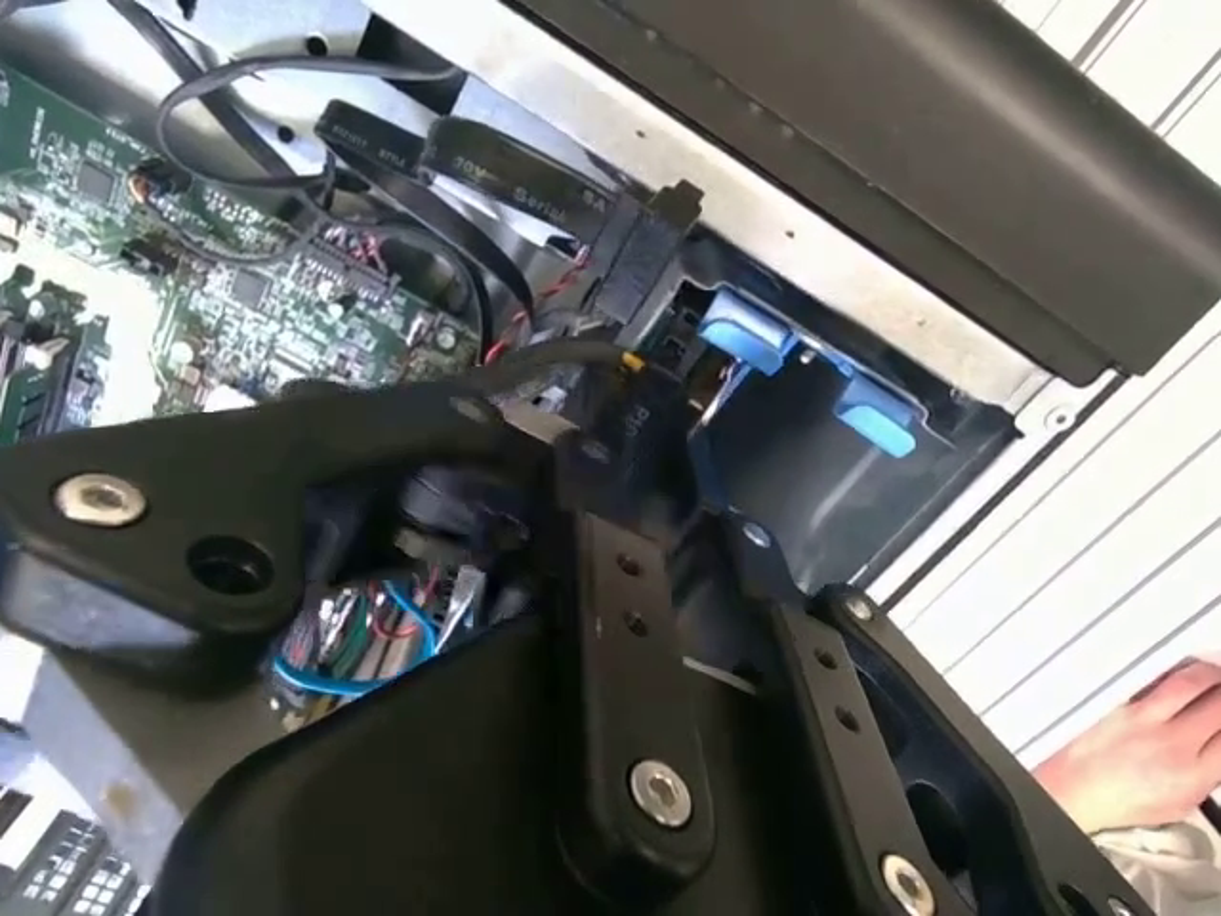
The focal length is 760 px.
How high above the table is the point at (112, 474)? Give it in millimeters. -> 219 mm
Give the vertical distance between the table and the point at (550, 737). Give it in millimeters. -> 229 mm
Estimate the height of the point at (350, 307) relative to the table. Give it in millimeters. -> 0 mm
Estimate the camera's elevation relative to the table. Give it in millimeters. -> 279 mm
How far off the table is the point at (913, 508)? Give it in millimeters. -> 148 mm
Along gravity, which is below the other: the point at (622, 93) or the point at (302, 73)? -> The point at (302, 73)
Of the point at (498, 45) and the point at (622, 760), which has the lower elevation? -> The point at (498, 45)
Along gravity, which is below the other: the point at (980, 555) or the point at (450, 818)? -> The point at (980, 555)
